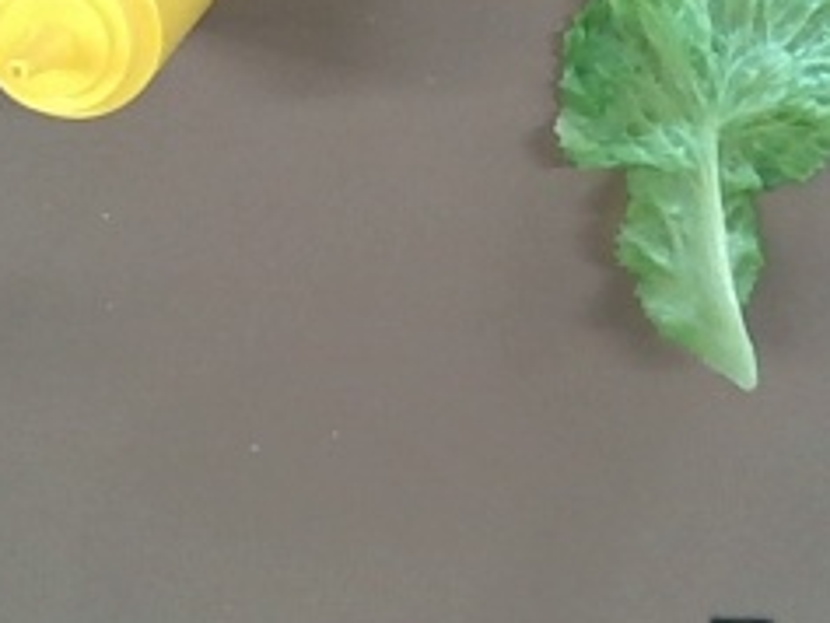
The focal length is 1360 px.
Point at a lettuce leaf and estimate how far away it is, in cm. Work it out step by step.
Pixel: (733, 47)
Endpoints: (561, 54), (817, 169)
Size in pixels = sqrt((817 - 561)^2 + (169 - 54)^2) = 281 px
Real size ≈ 10.4 cm
Distance from the camera = focal length * real size / size in pixels = 1360 * 10.4 / 281 = 50.3 cm
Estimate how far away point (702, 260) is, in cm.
47.4
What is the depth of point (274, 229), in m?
0.51
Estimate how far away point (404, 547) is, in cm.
54.9
